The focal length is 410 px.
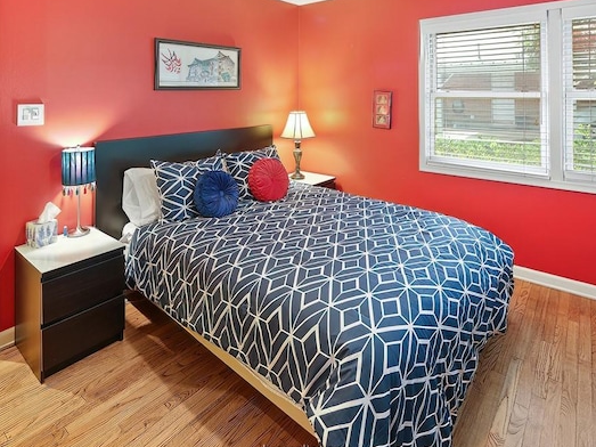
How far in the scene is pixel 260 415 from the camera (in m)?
2.00

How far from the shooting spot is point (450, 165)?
3657mm

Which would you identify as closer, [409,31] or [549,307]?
[549,307]

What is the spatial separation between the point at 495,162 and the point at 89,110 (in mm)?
3143

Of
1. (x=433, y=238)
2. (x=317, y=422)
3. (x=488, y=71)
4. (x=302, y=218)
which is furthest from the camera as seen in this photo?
(x=488, y=71)

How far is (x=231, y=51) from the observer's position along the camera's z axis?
12.3 feet

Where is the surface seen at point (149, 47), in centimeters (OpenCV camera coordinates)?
(-111, -132, 314)

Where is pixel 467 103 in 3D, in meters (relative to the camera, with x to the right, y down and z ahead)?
(1.46, -1.04, 3.53)

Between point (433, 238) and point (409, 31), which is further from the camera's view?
point (409, 31)

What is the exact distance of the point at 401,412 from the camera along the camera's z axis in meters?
1.47

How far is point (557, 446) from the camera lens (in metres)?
1.78

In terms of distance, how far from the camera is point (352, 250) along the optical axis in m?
2.18

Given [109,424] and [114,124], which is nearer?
[109,424]

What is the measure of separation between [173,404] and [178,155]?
198 centimetres

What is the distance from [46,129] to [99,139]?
14.2 inches

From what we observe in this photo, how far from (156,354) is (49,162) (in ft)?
4.53

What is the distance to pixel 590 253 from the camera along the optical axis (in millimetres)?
3044

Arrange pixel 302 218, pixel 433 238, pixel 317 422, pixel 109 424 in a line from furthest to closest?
pixel 302 218 → pixel 433 238 → pixel 109 424 → pixel 317 422

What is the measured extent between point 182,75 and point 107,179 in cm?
108

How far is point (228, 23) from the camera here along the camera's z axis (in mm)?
3711

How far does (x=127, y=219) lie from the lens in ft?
10.1

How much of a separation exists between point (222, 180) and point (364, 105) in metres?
1.94

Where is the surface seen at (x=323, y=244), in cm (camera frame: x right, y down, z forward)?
(14, 12, 228)
